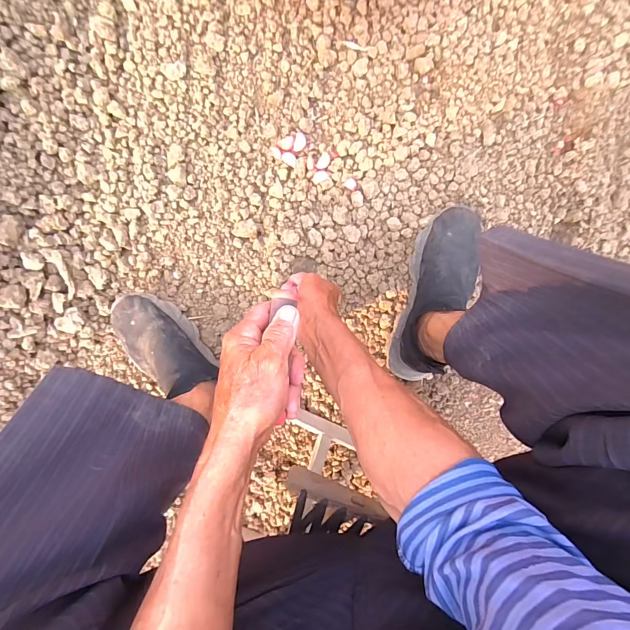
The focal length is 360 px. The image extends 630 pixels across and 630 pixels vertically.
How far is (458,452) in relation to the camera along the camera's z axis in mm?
290

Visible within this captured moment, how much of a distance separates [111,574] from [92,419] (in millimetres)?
153

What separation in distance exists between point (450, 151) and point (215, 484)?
0.587 m

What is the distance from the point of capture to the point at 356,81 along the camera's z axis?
1.877 feet

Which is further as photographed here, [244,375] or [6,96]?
[6,96]

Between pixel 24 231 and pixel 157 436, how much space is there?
377 mm

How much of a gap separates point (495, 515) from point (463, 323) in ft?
0.782

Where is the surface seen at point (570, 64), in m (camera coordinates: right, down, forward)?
(0.422, -0.413, 0.594)

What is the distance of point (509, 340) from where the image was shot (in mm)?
345

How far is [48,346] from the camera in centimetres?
56.9

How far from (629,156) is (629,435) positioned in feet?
2.150

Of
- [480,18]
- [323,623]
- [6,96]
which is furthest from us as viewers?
[480,18]

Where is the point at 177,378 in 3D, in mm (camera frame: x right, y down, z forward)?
(-191, 89, 501)

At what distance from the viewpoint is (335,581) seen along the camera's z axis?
34.0cm

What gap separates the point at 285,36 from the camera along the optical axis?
0.566 m

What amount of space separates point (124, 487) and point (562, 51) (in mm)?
871

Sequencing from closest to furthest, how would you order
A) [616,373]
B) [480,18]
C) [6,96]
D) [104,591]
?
1. [616,373]
2. [104,591]
3. [6,96]
4. [480,18]

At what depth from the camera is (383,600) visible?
1.019ft

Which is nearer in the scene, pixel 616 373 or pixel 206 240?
pixel 616 373

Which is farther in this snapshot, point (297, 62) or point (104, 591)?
point (297, 62)

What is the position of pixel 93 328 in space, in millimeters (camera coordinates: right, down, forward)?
(-355, 21, 578)

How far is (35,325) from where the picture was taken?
0.555 meters

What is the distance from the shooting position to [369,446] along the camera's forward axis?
331 millimetres
